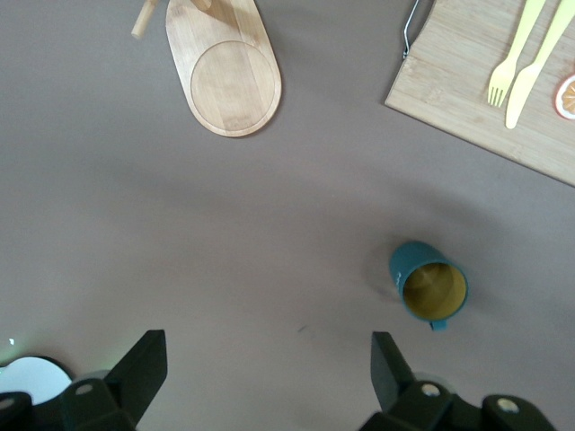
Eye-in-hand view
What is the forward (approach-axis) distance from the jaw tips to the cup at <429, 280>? 338 mm or so.
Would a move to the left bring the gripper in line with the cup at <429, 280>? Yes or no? no
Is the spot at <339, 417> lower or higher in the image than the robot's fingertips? The spot at <339, 417> is lower in the image.
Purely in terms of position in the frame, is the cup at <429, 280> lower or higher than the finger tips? The cup at <429, 280> is higher in the frame.
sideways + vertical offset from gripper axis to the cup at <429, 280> Shift 213 mm right and 57 mm down.
